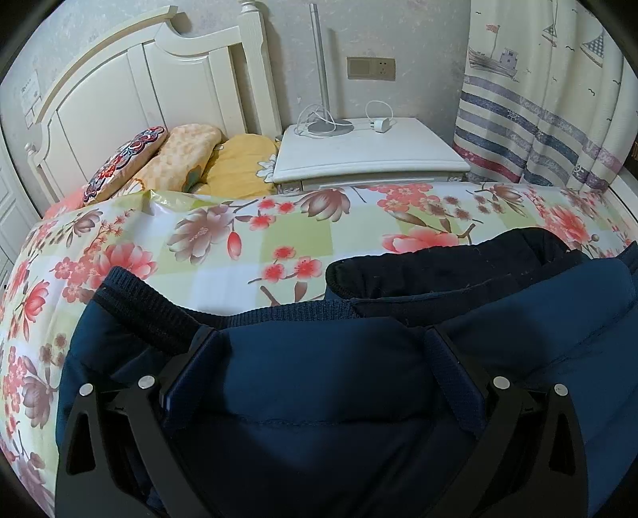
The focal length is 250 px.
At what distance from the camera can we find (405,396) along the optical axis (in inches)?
3.32

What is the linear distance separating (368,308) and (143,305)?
0.109 metres

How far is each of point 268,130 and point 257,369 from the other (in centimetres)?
86.2

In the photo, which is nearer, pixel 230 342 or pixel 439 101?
pixel 230 342

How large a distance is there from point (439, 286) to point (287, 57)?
0.862m

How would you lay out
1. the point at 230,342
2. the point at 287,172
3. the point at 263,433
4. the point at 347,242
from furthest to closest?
the point at 287,172 > the point at 347,242 > the point at 230,342 > the point at 263,433

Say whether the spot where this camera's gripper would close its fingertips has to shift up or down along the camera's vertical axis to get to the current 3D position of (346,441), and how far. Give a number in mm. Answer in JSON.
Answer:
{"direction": "down", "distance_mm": 31}

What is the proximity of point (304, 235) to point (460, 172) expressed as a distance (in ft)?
1.823

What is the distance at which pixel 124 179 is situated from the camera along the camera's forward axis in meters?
0.503

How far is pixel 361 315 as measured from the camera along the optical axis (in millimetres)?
109

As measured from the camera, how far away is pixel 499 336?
0.094 meters

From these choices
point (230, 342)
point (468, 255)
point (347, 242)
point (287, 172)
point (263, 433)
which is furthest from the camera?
point (287, 172)

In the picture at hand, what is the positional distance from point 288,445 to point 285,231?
161 millimetres

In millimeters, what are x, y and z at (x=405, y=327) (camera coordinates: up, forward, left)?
(-29, 103, -38)

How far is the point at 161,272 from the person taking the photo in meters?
0.188

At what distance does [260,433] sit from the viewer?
0.075 metres

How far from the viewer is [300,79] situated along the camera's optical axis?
2.195 ft

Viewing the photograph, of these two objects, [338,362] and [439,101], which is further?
[439,101]

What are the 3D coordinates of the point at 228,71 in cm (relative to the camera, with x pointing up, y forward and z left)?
(63.1, 58.5, 30.2)

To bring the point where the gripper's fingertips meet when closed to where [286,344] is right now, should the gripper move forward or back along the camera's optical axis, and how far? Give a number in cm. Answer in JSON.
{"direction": "back", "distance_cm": 3.3}

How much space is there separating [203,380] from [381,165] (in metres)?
0.564

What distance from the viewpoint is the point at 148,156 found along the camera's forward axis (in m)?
0.552

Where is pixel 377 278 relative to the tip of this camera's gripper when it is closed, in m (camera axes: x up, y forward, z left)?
(0.026, 0.003, -0.032)

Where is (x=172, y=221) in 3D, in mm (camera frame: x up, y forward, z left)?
(45, 233, 163)

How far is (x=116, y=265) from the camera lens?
18.8 centimetres

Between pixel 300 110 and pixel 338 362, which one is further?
pixel 300 110

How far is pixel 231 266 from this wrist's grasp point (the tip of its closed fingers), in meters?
0.091
